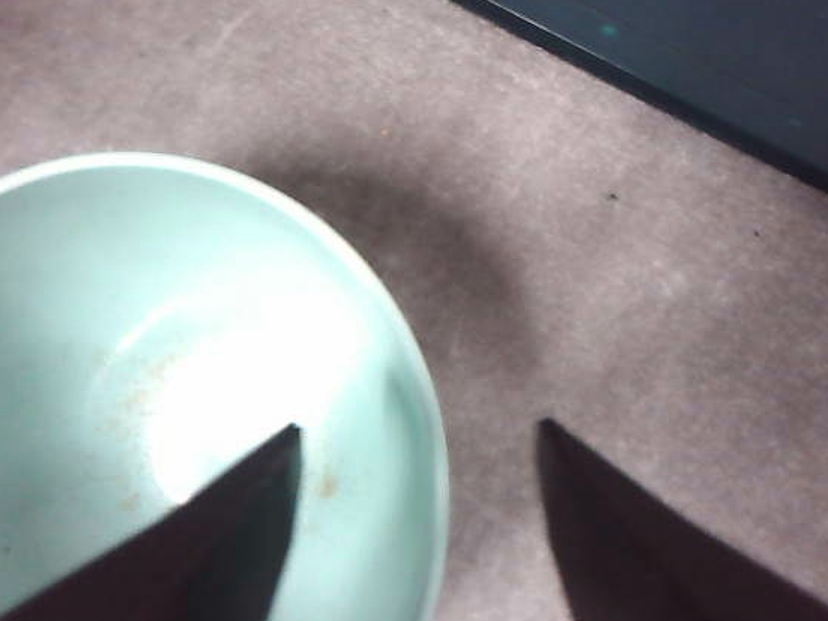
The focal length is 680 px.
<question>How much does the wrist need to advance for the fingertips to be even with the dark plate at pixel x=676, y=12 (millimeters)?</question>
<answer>About 75 mm along the axis.</answer>
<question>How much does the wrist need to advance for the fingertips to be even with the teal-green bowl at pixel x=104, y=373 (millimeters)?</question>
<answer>About 47 mm along the axis.</answer>
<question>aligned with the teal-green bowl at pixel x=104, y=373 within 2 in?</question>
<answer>nope</answer>
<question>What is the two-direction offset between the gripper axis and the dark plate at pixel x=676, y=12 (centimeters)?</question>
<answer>You'd move 6.3 cm to the right and 7.3 cm up.</answer>
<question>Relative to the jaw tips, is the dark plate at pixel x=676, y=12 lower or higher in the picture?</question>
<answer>In the picture, the dark plate at pixel x=676, y=12 appears higher than the jaw tips.</answer>
